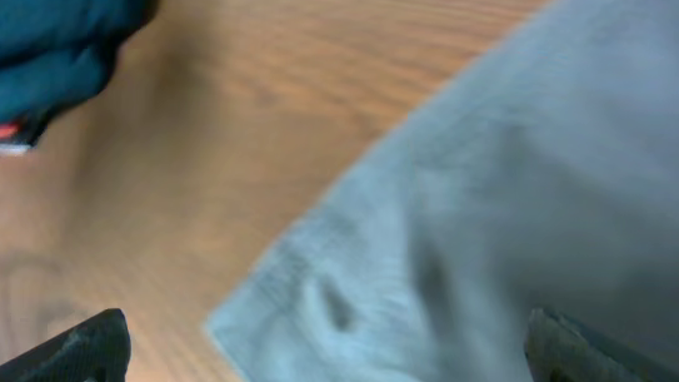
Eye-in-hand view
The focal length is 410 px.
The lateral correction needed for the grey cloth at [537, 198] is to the right.
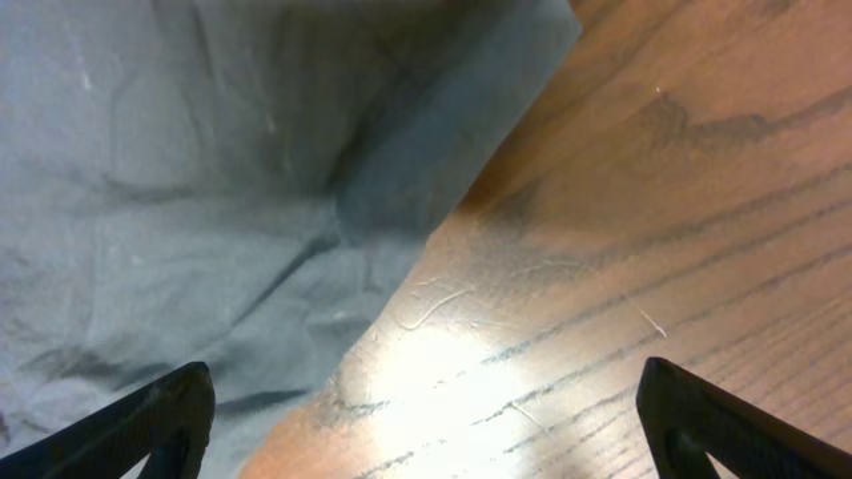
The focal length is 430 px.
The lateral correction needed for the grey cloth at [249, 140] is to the left.
